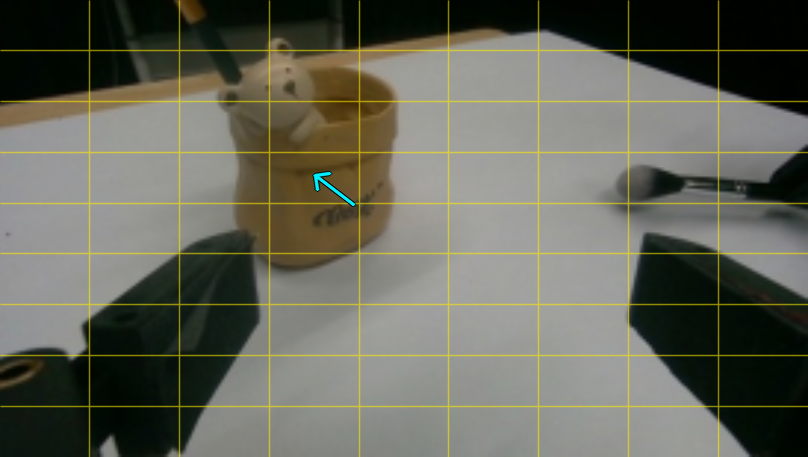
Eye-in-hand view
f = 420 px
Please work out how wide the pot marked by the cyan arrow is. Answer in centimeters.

Looks like 7.1 cm.

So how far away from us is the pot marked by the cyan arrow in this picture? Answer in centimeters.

I'd say 17.9 cm.

